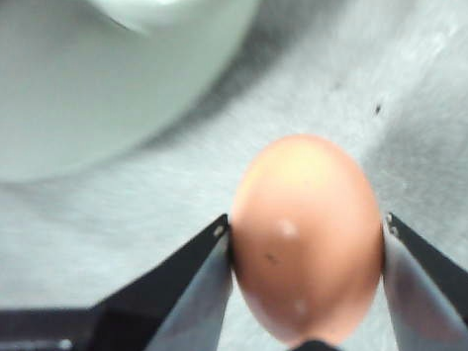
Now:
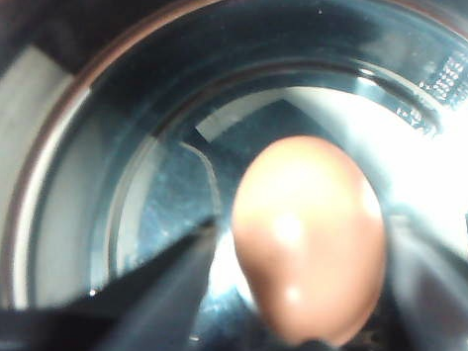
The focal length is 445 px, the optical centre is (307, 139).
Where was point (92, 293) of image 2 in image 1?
on the gripper
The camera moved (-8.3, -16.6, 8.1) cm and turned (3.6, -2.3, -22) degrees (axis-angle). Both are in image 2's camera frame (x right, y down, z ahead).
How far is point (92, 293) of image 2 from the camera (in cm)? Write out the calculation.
Match in image 1: it moves with the camera, so can't triangulate
Estimated depth ≈ 8.8 cm
